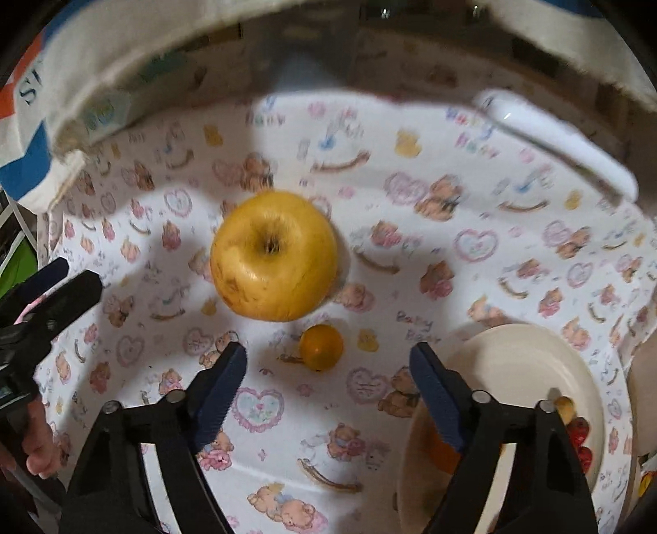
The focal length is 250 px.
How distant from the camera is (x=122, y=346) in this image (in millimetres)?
167

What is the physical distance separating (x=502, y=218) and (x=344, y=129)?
12.5 cm

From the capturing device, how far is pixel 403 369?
164mm

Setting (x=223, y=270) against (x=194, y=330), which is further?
(x=194, y=330)

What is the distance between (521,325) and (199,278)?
281 mm

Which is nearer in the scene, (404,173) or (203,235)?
(404,173)

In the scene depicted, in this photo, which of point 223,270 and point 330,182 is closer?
point 223,270

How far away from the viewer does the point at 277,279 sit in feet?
0.45

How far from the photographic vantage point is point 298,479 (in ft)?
0.38

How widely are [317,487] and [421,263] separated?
180 mm

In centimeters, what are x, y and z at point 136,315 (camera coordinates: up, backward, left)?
(-3.7, -18.9, 18.4)

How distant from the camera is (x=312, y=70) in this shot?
4.69 inches

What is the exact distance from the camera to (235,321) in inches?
7.46

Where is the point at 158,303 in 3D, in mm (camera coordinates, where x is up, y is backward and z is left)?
(-25, -198, 160)

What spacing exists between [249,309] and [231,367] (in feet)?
0.20

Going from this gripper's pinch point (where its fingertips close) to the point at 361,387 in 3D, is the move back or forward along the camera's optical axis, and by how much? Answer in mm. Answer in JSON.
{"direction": "forward", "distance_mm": 28}

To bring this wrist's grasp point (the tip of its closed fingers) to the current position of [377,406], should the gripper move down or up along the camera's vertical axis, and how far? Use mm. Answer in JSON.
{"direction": "down", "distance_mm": 48}

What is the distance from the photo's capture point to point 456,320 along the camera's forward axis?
188mm

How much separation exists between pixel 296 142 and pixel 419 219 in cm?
10.0

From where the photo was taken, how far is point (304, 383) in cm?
15.9

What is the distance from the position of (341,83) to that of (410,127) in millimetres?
58

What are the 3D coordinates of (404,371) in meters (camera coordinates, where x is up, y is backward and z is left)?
(-0.066, -0.163, -0.054)

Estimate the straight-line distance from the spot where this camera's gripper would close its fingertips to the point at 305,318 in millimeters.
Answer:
66

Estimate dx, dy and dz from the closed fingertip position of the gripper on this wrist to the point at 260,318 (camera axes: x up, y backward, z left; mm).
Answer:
(10, -24, 44)

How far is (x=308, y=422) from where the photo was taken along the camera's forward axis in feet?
0.46
